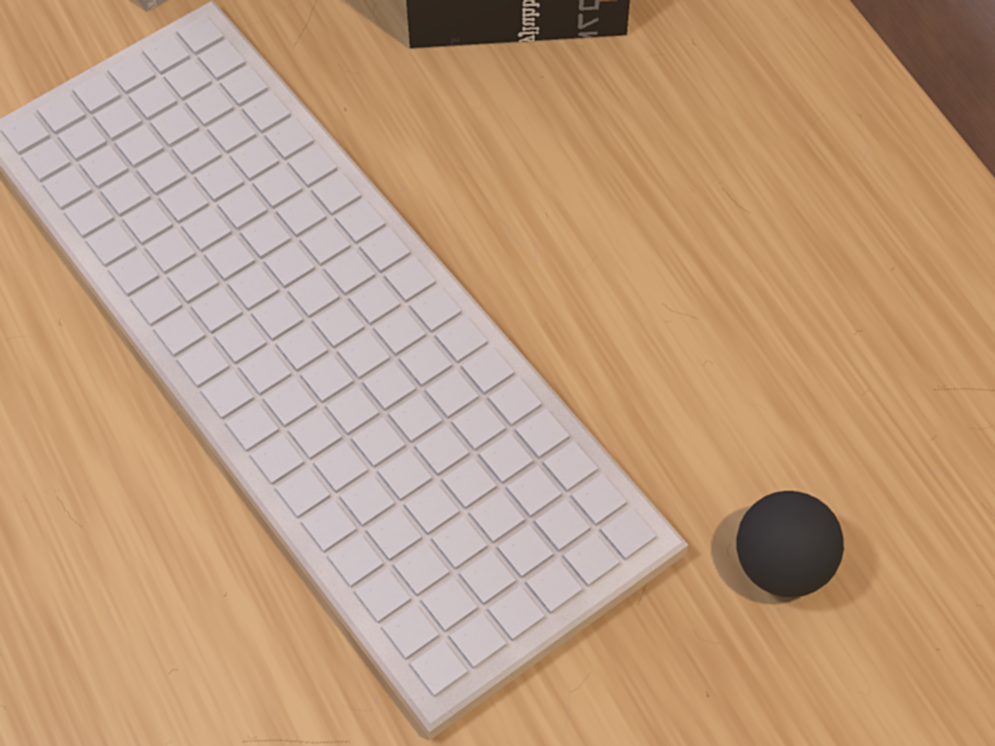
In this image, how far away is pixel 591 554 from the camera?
732 mm

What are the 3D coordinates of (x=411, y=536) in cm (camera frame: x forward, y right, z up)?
(73.7, -3.5, -6.6)

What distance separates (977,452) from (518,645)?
21.6 centimetres

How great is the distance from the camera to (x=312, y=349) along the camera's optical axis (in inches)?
30.67

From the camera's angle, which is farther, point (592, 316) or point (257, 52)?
point (257, 52)

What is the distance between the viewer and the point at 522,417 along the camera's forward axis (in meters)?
0.763

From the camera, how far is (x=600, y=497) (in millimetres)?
744

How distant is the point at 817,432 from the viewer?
2.549 ft

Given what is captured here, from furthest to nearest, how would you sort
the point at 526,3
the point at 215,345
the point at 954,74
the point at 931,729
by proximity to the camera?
the point at 954,74
the point at 526,3
the point at 215,345
the point at 931,729

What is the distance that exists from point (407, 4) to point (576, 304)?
0.166m

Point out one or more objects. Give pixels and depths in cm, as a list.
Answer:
- ball (790, 544): 70.8 cm

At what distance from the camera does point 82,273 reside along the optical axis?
0.805 meters

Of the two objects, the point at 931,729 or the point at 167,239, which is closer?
the point at 931,729

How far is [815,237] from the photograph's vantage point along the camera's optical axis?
825mm

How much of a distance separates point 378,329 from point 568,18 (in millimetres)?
192

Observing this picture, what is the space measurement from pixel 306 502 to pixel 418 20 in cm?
25.1

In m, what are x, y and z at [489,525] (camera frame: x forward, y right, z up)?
(0.739, -0.003, -0.062)

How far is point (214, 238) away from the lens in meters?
0.807
